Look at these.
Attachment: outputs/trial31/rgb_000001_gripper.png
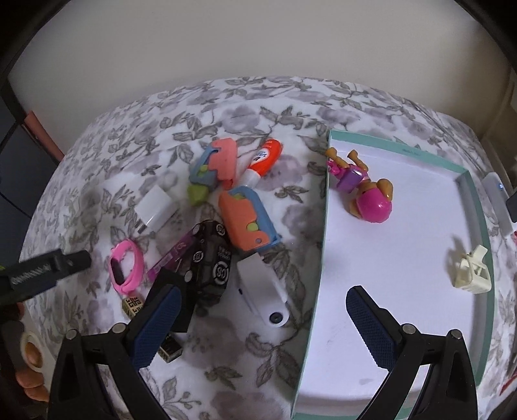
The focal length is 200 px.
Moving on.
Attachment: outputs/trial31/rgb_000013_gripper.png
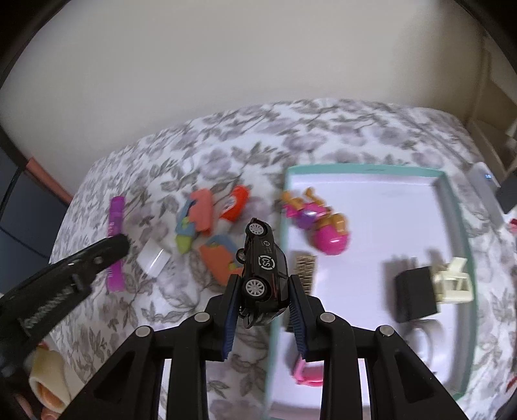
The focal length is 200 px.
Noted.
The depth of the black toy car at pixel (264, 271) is 10.7 cm.
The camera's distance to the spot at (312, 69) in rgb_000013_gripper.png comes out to 31.2 cm.
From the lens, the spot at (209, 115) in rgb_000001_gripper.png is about 29.4 cm away.
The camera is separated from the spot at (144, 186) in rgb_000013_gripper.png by 36.6 cm.
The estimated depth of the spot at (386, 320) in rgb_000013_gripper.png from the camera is 15.9 cm.
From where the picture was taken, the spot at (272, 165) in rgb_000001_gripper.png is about 23.1 cm away.
